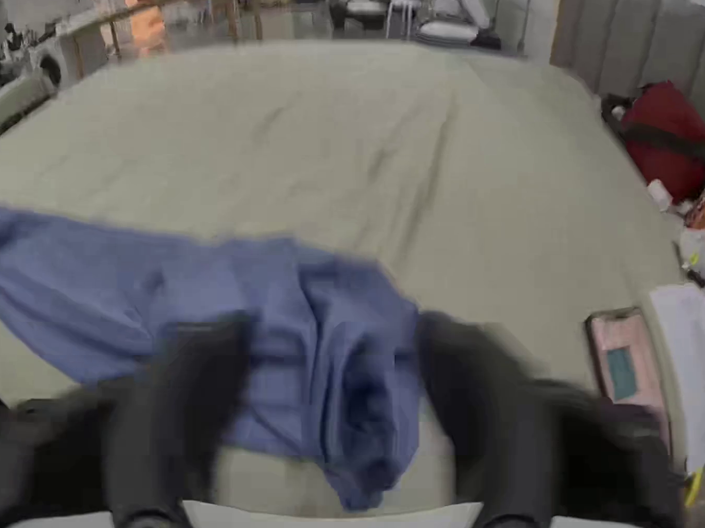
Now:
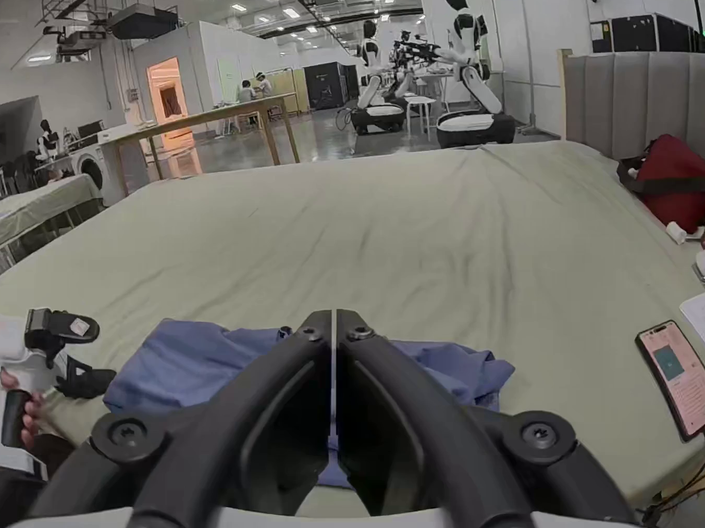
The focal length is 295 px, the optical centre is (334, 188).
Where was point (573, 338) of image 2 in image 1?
[498, 292]
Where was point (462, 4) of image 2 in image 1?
out of view
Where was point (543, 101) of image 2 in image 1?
[536, 31]
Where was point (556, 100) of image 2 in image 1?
[548, 30]
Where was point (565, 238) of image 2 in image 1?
[520, 157]
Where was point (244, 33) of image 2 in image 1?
out of view
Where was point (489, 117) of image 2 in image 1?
[474, 30]
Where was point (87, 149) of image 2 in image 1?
[45, 44]
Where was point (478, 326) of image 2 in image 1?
[367, 242]
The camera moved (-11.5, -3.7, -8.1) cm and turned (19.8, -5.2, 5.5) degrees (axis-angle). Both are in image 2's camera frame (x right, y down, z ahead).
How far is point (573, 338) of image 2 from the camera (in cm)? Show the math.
Match in image 1: (498, 292)
Lens distortion: too large to triangulate
Estimated depth: about 24.5 cm
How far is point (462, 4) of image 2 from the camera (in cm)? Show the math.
Match in image 1: out of view, so can't triangulate
Estimated depth: about 208.9 cm
